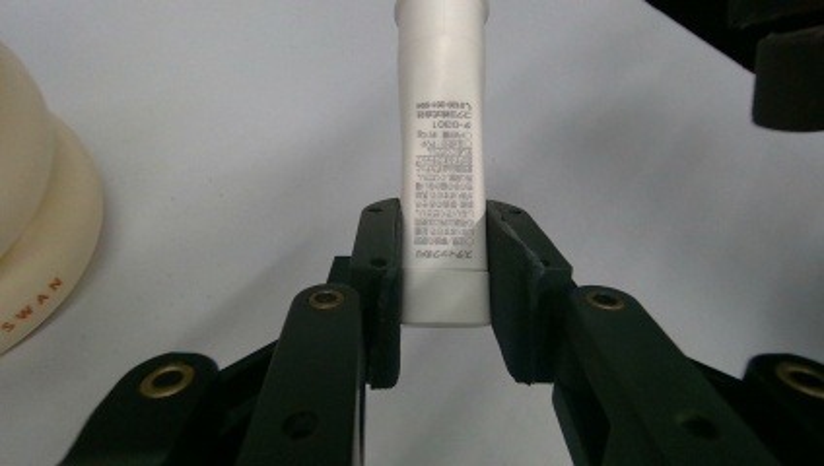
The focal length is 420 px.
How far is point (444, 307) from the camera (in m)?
0.09
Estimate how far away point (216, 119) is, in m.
0.18
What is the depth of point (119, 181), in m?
0.16
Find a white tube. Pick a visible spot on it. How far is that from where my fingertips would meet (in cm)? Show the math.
Where the fingertips would meet: at (449, 240), depth ≈ 11.2 cm
White tube: at (444, 185), depth ≈ 9.2 cm
Forward = object depth − fingertip depth = 9.2 − 11.2 = -2.0 cm
Right of the fingertips ≈ -0.3 cm
Down from the fingertips ≈ -1.2 cm
Straight-line distance = √(forward² + right² + down²) = √((-2.0)² + (-0.3)² + (-1.2)²) = 2.4 cm
